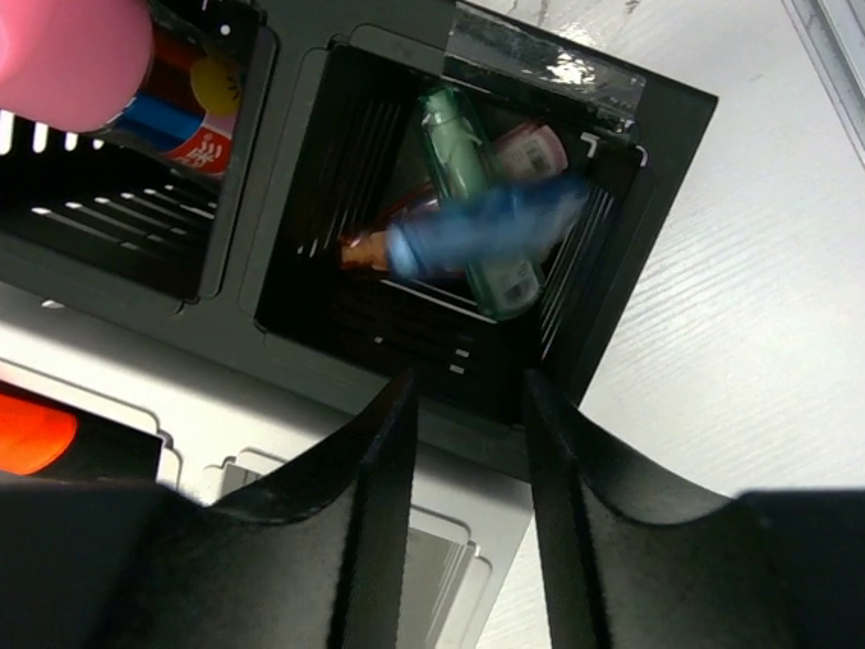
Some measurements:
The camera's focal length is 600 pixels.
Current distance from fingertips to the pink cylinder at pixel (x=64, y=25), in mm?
117 millimeters.
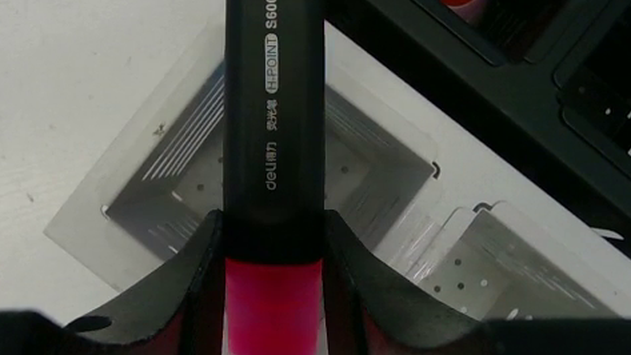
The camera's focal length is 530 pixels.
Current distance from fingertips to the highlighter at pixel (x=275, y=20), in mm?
53 millimeters.
